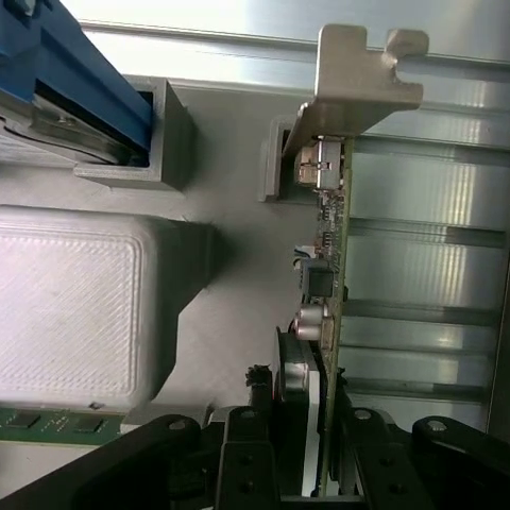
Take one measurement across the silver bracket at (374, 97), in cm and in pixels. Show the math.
True size ≈ 2.0 cm
Edges: (315, 90), (420, 103)
Apparent size = √((420 - 315)² + (103 - 90)²) = 106 px
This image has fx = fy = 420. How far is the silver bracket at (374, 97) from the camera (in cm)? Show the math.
Distance = focal length · true size / apparent size = 420 · 2.0 / 106 = 7.9 cm
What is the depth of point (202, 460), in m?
0.10
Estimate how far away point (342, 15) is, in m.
0.19
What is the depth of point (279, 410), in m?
0.12
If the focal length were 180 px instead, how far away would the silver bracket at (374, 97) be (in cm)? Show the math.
Distance = focal length · true size / apparent size = 180 · 2.0 / 106 = 3.4 cm
